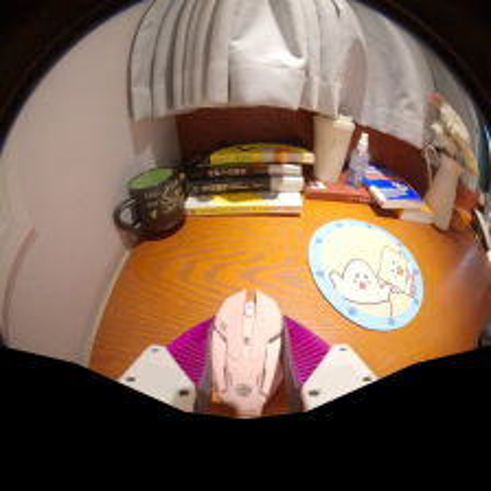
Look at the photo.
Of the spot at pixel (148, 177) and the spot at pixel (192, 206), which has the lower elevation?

the spot at pixel (192, 206)

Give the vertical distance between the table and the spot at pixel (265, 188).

about 0.035 meters

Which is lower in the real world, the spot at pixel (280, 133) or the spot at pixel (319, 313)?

the spot at pixel (319, 313)

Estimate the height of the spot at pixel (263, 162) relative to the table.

about 0.076 meters

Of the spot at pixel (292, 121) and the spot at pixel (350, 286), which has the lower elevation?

the spot at pixel (350, 286)

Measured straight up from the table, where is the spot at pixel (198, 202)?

about 0.021 meters

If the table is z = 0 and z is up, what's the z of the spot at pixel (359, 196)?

about 0.020 meters

